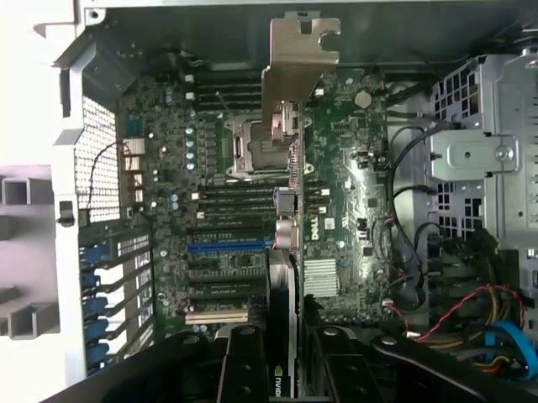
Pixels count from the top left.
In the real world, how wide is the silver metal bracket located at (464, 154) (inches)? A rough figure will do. Roughly 2 inches
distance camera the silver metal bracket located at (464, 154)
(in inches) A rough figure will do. Roughly 12 inches
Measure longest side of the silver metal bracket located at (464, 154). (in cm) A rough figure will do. Roughly 9 centimetres
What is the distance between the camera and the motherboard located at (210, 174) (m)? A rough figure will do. Roughly 0.39 metres
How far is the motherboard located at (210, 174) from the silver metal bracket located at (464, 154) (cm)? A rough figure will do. Roughly 27 centimetres
